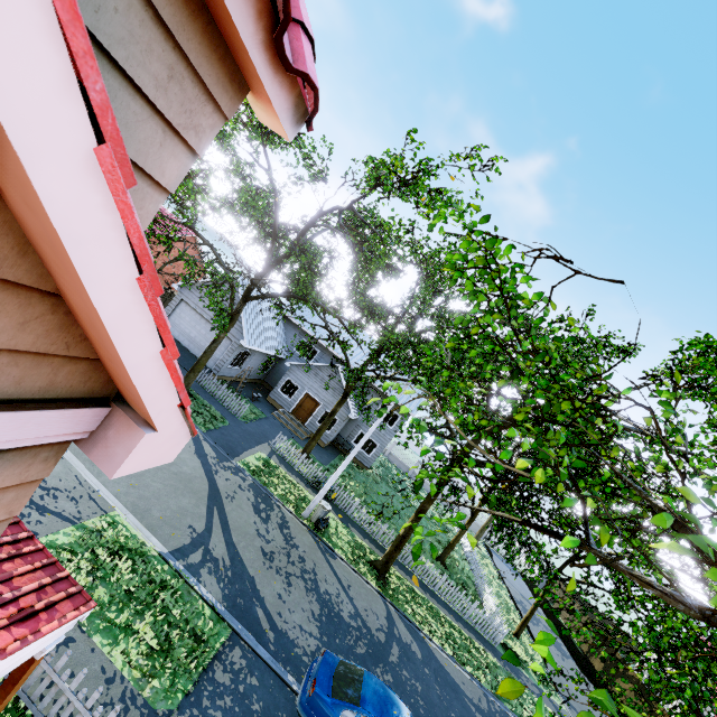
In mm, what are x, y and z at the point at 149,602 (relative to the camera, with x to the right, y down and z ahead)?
(-4877, 5687, 8367)

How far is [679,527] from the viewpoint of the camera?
291 cm

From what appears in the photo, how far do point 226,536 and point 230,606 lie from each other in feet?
8.64

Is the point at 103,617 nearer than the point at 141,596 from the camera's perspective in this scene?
Yes

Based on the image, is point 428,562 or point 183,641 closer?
point 183,641

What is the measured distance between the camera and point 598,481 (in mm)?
5828

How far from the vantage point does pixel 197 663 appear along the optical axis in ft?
25.9

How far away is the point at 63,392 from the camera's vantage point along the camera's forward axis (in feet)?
5.18

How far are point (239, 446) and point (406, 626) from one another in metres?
11.1

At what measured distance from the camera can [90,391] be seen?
1.71 meters

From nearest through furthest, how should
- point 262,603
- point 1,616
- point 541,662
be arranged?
point 1,616 < point 262,603 < point 541,662

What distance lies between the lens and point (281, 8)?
161 cm

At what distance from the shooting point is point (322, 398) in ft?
91.9

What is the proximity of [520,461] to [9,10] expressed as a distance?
2.64 metres

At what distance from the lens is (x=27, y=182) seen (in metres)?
0.79

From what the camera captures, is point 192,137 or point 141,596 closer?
point 192,137

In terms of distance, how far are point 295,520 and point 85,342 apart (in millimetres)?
16521

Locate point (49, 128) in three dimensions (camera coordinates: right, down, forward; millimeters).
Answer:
(-641, -479, 745)

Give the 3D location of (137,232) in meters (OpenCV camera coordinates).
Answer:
(-0.65, -0.37, 1.05)

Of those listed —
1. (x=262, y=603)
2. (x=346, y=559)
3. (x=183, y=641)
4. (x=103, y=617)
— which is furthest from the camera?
(x=346, y=559)

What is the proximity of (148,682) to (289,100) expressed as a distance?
9.87 meters

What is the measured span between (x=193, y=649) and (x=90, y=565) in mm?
3019

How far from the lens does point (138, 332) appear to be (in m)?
1.33
